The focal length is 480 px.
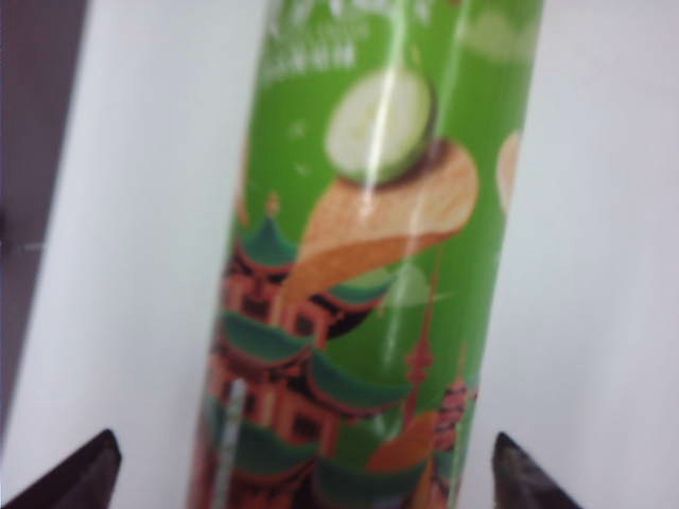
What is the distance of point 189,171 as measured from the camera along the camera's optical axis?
0.540ft

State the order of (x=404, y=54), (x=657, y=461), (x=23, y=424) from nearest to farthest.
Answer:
1. (x=404, y=54)
2. (x=657, y=461)
3. (x=23, y=424)

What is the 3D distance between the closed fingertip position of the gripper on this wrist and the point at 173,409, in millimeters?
86

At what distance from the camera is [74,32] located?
0.170 meters

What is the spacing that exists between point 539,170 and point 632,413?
0.260ft

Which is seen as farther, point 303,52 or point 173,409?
point 173,409

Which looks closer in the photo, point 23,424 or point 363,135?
point 363,135

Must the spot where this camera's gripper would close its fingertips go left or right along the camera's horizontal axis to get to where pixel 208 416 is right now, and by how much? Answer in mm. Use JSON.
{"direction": "left", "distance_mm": 19}

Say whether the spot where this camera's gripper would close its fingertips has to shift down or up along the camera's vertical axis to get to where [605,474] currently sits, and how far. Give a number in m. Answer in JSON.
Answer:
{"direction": "down", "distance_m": 0.029}

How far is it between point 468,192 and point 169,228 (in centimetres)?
11.1

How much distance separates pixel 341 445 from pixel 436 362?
0.023 metres

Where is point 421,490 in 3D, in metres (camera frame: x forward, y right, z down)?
(0.093, 0.014, 0.045)

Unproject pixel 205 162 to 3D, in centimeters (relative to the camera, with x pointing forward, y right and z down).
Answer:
(16.4, -4.9, -3.2)

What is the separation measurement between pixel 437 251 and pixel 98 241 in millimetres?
129

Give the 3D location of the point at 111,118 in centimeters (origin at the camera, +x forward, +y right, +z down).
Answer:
(16.8, -8.2, -4.8)

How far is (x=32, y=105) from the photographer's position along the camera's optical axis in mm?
171

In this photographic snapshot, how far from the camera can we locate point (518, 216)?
6.00 inches

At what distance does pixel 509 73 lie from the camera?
96mm

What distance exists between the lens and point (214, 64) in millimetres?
165

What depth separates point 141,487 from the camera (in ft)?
0.538

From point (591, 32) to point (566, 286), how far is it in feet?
0.264

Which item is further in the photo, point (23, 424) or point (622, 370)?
point (23, 424)

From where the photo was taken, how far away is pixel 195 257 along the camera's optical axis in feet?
0.537

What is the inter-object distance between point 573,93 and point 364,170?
0.100 meters

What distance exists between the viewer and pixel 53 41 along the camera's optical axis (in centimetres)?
17.0

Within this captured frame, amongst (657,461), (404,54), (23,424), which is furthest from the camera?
(23,424)

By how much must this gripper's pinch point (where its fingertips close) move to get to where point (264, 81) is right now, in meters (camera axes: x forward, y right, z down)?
(0.005, -0.008, -0.074)
